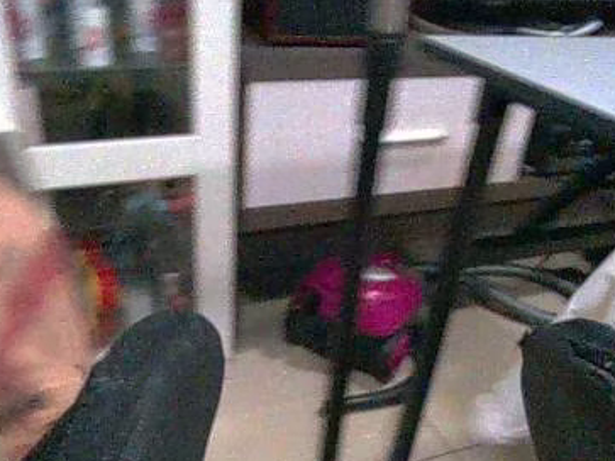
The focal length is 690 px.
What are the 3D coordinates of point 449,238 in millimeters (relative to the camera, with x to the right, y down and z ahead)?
(167, 10, 808)

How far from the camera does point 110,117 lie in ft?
3.250

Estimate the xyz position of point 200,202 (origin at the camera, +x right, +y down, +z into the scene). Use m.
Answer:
(-0.161, -0.041, 1.062)

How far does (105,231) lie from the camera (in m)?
1.069

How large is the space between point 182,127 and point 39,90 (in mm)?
196

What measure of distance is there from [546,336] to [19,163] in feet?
0.929

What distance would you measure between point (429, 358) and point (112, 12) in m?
0.621

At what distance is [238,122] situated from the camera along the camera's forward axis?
1.037 meters

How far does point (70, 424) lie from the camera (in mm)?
70

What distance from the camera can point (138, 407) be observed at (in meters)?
0.070

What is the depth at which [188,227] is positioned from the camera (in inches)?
43.23

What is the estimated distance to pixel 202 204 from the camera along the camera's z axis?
1.062 m

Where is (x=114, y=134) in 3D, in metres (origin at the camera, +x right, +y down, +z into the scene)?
(-0.272, -0.133, 0.998)

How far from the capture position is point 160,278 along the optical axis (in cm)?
114.0

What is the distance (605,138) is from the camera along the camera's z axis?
526 millimetres

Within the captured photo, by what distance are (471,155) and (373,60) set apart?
24.3cm
